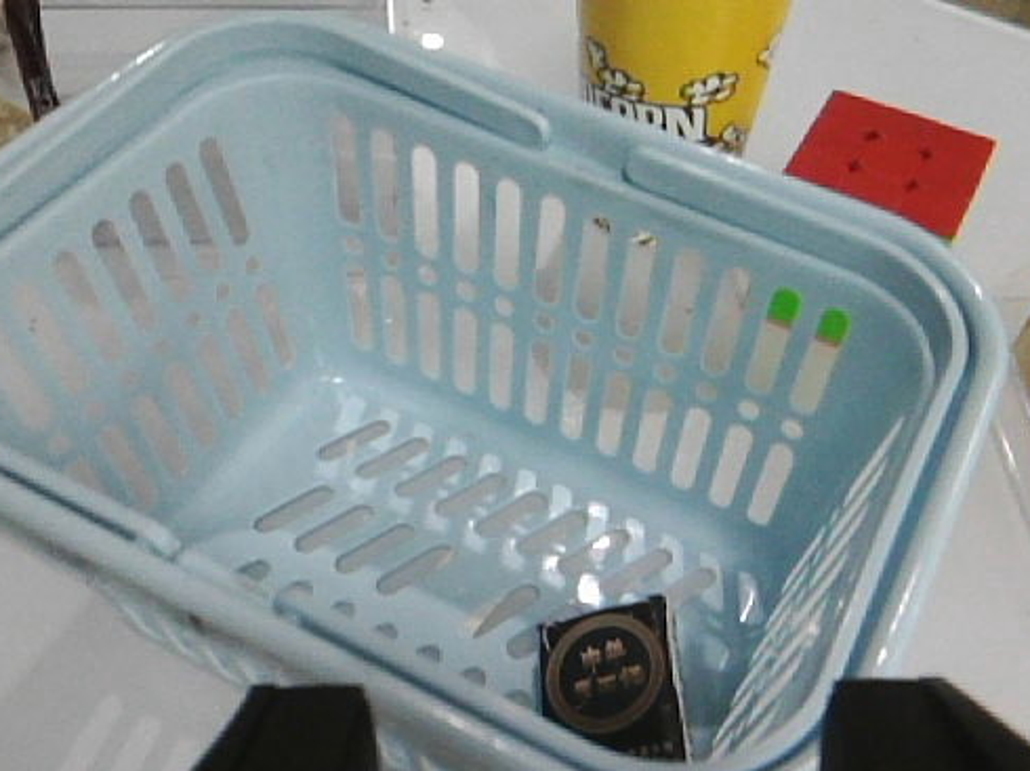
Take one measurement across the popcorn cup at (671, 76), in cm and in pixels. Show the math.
Real size ≈ 9.1 cm
Edges: (583, 76), (766, 76)
Apparent size = 766 − 583 = 183 px
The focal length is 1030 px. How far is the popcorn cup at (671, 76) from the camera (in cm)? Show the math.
Distance from the camera = focal length × real size / apparent size = 1030 × 9.1 / 183 = 51.2 cm
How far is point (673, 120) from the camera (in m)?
0.52
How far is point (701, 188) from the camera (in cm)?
35.5
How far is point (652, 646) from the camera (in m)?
0.41
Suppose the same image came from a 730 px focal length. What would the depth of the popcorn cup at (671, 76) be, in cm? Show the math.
Distance from the camera = focal length × real size / apparent size = 730 × 9.1 / 183 = 36.3 cm
